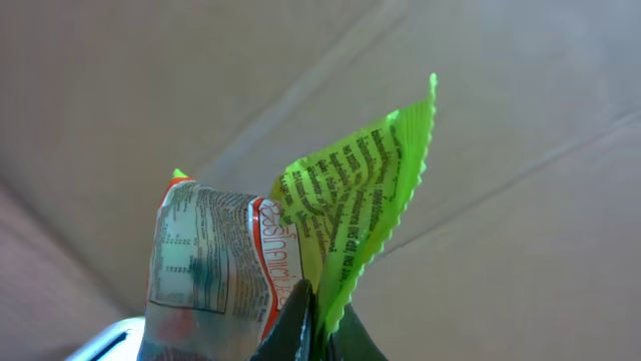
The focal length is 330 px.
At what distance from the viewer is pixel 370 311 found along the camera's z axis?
0.282 metres

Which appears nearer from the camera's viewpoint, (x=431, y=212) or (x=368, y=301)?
(x=431, y=212)

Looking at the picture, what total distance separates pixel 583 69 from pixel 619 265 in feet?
0.445

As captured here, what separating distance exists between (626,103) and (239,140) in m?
0.249

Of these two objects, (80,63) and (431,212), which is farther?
(80,63)

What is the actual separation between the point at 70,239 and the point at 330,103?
0.937 ft

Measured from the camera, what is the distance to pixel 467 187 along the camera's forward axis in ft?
0.731

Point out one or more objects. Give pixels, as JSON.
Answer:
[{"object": "green packet", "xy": [345, 196]}]

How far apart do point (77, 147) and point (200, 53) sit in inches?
6.14

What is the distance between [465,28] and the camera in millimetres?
191

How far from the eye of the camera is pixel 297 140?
242 millimetres

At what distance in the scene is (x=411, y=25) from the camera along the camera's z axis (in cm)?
19.8

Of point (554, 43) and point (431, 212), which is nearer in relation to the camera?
point (554, 43)

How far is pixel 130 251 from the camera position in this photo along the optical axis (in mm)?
318

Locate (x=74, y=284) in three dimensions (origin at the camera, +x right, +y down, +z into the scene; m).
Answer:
(-0.221, 0.096, 0.292)

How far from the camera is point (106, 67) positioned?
0.260 meters

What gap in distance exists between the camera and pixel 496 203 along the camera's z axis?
8.74 inches

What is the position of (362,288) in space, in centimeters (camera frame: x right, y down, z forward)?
(3.8, 9.3, 27.5)
